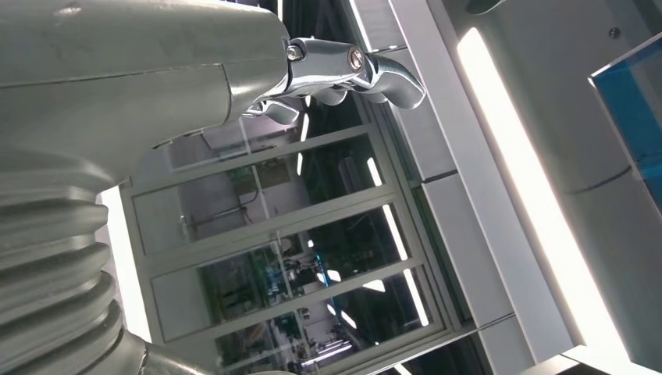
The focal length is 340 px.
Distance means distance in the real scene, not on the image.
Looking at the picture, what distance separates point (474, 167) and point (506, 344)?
4.085 ft

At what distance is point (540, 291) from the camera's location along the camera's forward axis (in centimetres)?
221.1

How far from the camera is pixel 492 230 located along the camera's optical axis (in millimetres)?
2304

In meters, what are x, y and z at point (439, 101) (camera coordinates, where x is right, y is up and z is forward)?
(0.788, 0.642, 2.463)

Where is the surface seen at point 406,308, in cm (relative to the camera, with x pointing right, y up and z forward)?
(57.0, -92.4, 259.3)

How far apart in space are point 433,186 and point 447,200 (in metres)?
0.147

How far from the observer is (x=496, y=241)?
2.288 m

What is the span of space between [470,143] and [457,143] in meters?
0.092

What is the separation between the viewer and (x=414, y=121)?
261.9cm

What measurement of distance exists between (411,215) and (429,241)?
0.243 metres

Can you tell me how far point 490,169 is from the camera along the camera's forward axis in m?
2.395

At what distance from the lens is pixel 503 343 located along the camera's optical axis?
2296 millimetres

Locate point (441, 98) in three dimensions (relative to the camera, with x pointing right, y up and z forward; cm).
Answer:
(80.1, 66.6, 246.6)

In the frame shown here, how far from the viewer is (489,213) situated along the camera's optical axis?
232.9 cm

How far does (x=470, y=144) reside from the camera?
2.425 m

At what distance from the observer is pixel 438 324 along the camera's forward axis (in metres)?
2.508
